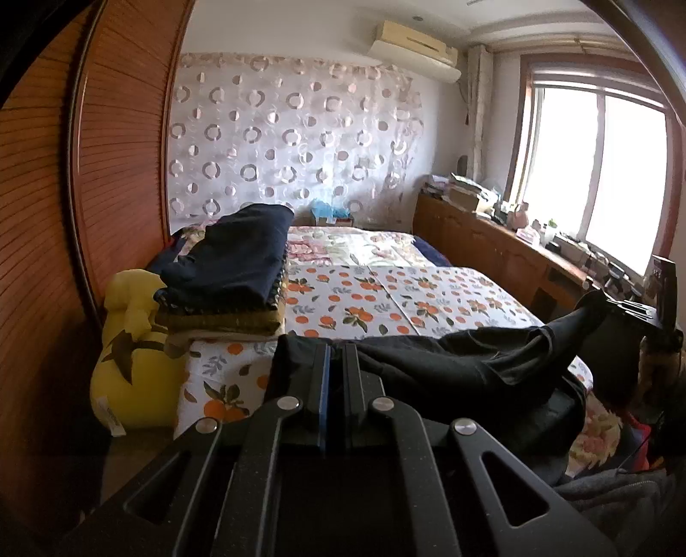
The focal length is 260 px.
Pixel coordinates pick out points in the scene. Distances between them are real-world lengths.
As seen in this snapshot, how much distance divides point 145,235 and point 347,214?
1.59 meters

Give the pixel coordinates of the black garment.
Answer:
(450, 364)

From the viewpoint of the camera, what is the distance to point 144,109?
0.60m

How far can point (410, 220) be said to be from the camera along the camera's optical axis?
240.9 centimetres

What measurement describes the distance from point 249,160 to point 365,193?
3.303 feet

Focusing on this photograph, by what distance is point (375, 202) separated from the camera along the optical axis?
7.341 feet

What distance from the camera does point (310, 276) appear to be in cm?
49.1

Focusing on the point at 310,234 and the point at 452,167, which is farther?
the point at 452,167

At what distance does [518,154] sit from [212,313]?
231.1cm

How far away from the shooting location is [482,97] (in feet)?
5.21

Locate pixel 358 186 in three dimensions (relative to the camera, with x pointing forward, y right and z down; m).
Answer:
(2.137, 0.190, -0.866)

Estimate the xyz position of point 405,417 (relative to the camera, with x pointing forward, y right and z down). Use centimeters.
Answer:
(6.8, 2.0, 3.7)

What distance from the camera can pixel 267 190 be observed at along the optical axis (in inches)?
76.82

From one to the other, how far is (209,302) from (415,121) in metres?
2.38

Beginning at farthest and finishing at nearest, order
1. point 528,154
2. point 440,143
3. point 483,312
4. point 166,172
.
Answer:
point 440,143 > point 528,154 > point 166,172 > point 483,312

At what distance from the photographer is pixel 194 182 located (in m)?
1.74

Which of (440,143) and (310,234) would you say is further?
(440,143)

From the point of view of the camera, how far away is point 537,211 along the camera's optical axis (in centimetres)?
153.9
